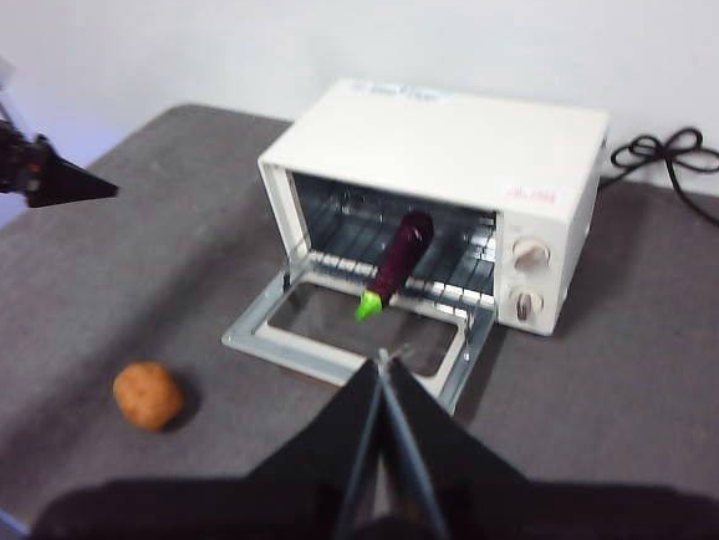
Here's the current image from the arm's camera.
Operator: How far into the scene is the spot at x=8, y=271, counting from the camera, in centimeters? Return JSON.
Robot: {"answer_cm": 88.5}
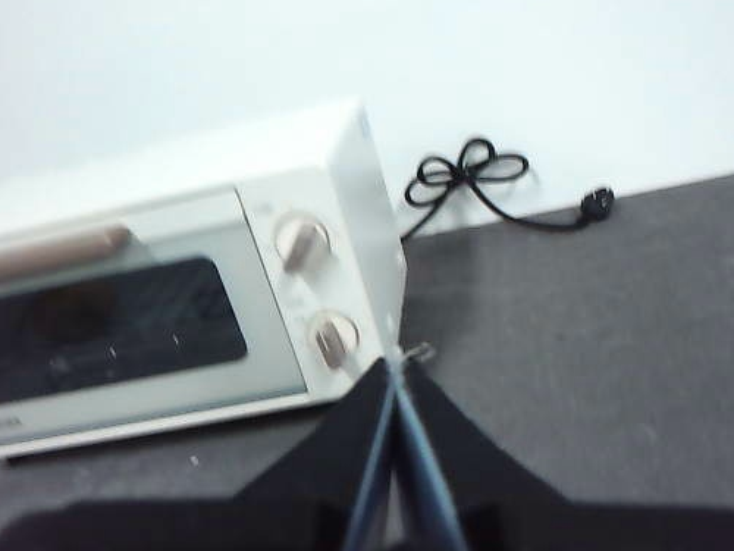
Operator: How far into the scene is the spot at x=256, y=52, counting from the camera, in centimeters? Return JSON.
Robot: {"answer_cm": 76.1}
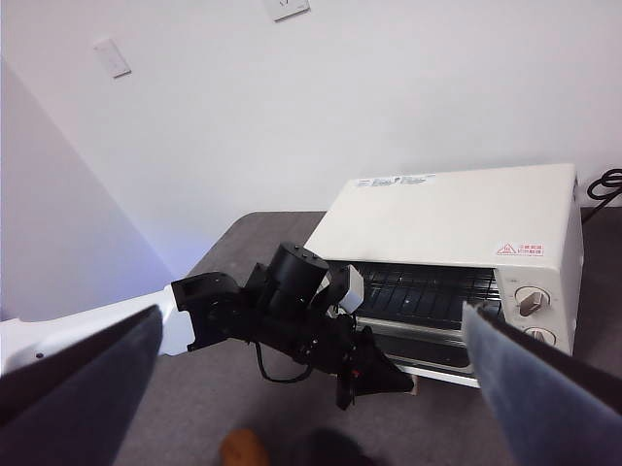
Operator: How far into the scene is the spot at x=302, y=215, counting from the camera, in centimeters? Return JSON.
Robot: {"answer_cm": 117.9}
